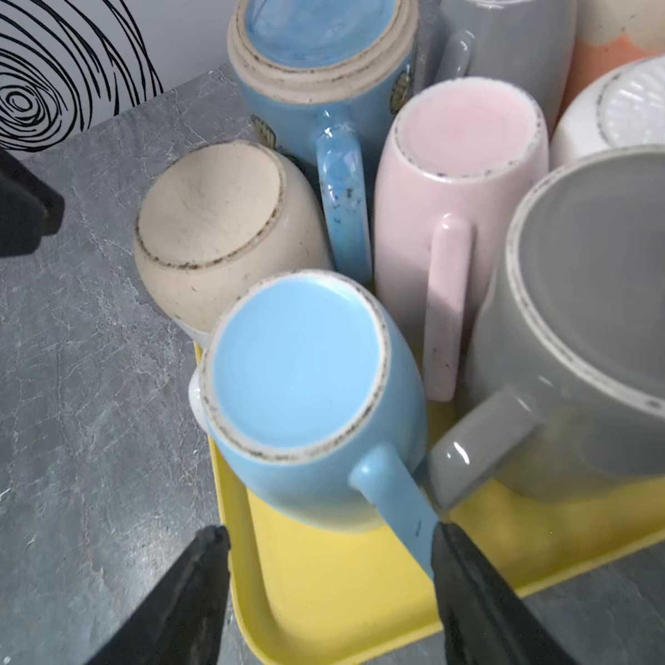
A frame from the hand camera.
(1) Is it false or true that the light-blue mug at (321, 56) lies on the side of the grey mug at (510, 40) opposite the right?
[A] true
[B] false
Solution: [A] true
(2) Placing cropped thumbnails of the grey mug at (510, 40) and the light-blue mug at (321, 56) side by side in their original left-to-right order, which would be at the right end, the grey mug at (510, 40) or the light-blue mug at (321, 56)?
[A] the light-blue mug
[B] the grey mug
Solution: [B] the grey mug
